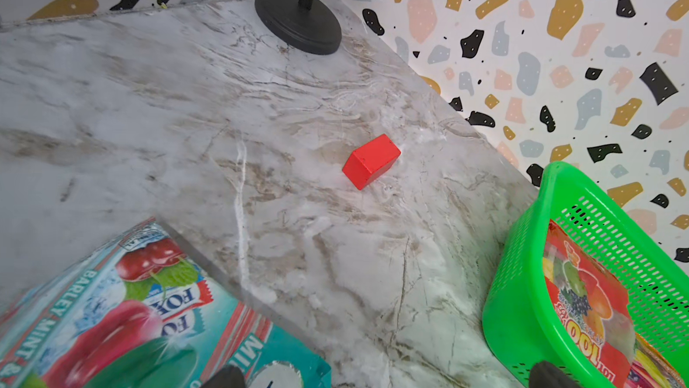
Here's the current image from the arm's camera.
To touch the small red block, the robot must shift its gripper 0.014 m to the left, 0.001 m up and 0.219 m forward.
